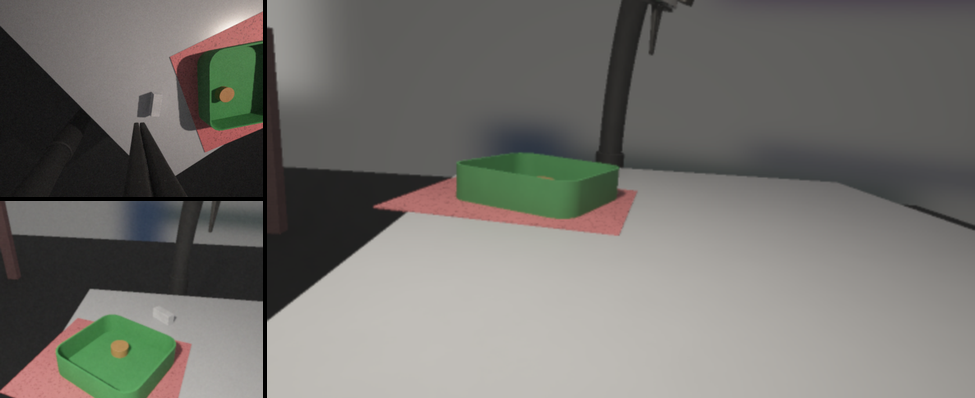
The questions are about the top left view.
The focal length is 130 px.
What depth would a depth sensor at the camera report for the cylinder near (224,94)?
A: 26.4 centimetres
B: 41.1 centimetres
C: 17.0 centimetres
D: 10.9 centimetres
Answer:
B
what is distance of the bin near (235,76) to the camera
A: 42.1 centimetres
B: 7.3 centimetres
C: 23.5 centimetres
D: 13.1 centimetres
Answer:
A
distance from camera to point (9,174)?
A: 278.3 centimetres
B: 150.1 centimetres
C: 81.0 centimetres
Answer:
B
